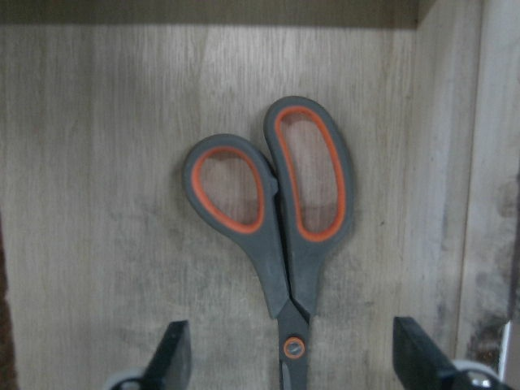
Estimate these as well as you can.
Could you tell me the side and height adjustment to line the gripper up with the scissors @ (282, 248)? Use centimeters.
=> 0.2 centimetres to the left, 3.1 centimetres up.
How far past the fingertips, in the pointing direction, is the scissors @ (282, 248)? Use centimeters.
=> Around 2.4 centimetres.
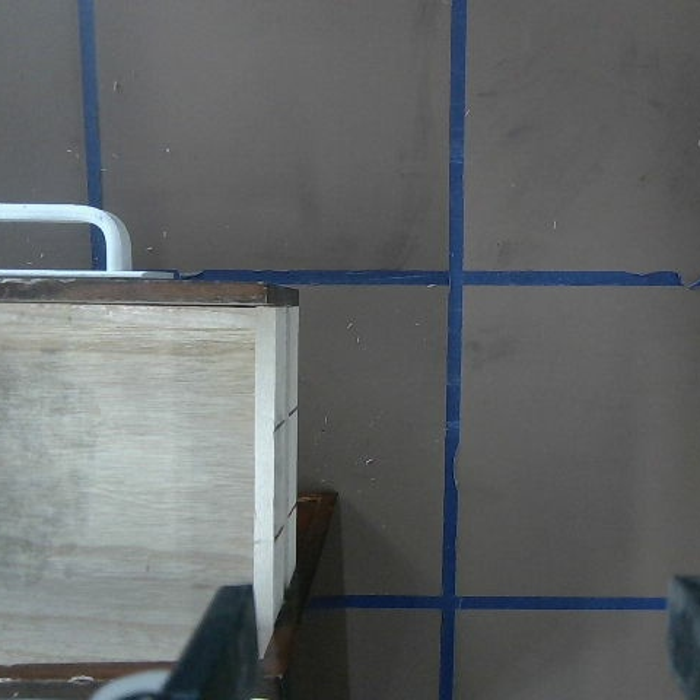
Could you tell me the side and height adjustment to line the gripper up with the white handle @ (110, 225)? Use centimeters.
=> 15.1 centimetres to the left, 10.0 centimetres up.
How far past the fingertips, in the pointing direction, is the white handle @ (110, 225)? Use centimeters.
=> Around 16.2 centimetres.
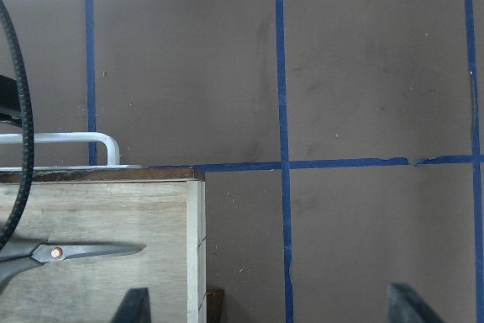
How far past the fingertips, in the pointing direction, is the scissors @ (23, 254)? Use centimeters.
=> Around 20.0 centimetres.
